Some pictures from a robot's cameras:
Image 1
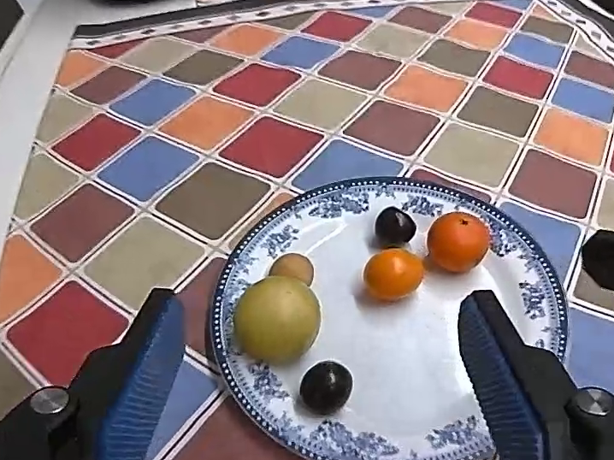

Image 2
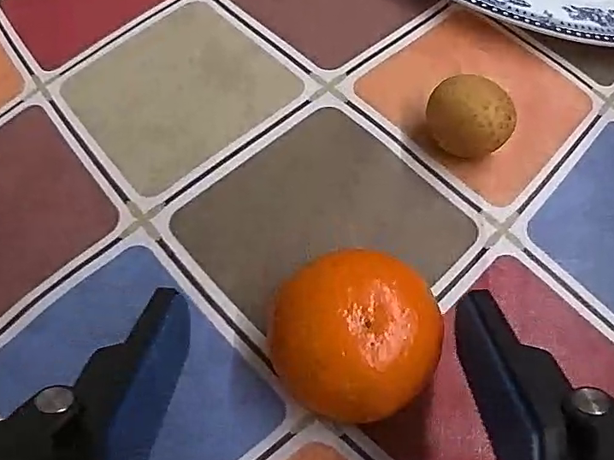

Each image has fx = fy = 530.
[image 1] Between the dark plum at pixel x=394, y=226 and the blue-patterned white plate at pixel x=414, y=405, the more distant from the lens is the dark plum.
